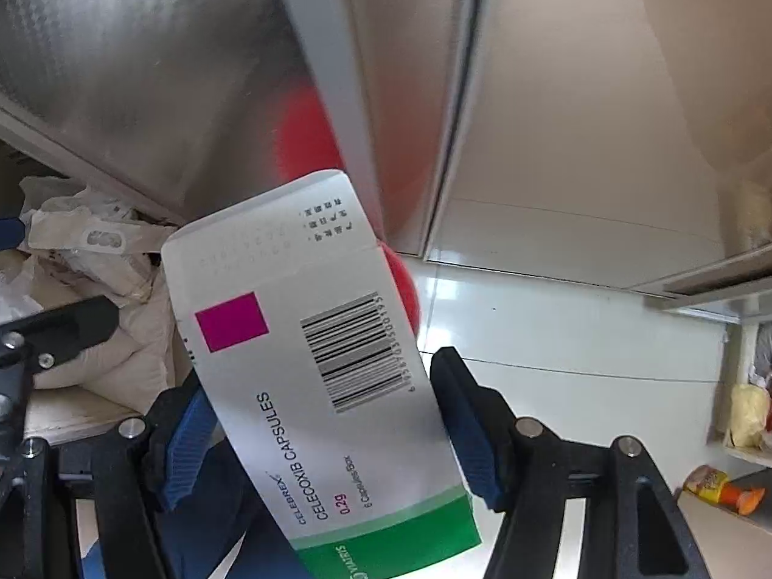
The purple label width?
Answer:
Measured across, the purple label comes to 11 mm.
What depth would a depth sensor at the camera report for the purple label?
Answer:
By my estimate, the purple label is 87 mm from the camera.
